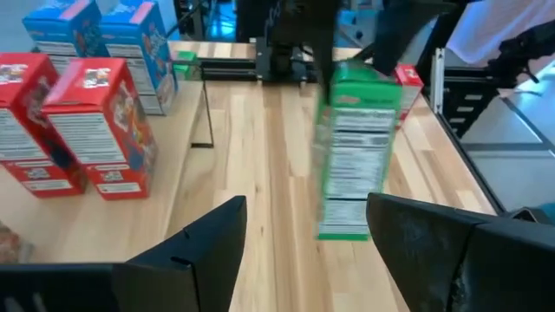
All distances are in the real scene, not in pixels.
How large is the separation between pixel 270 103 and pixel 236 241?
0.59 metres

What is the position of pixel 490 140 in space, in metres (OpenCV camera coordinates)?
(1.556, -0.132, 2.055)

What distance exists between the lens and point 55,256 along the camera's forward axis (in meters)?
0.25

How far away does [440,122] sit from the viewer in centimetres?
65.6

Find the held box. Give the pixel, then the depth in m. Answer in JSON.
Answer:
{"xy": [355, 156], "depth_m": 0.206}

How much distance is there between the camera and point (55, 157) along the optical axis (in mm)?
251

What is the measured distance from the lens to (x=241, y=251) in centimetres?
9.6

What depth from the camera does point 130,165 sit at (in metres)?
0.26

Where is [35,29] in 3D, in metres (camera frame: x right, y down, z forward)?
(-0.249, -0.131, 0.283)

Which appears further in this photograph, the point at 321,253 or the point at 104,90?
the point at 321,253

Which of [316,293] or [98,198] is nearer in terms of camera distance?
[98,198]

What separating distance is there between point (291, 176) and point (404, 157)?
0.24m

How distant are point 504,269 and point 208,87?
2.295 feet

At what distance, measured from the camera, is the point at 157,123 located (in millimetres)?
373

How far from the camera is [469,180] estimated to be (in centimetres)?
54.0

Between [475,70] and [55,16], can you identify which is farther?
[475,70]

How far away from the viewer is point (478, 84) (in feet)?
2.48

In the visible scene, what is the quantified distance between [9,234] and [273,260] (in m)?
0.29
